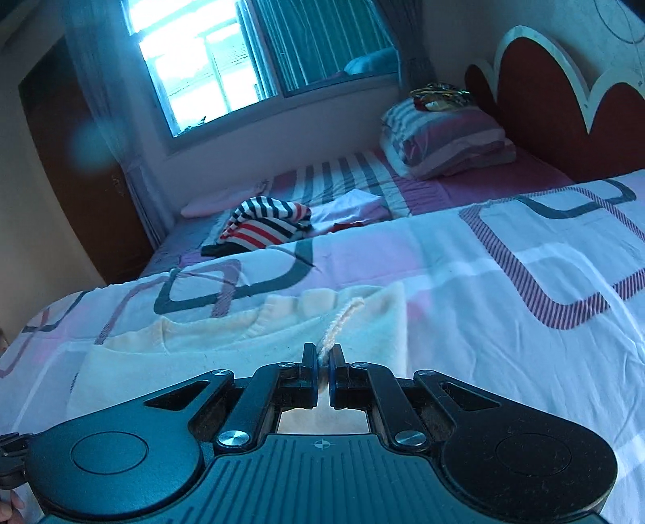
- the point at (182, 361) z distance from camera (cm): 28
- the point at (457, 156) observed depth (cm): 102
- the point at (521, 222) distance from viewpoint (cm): 31
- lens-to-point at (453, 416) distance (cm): 6
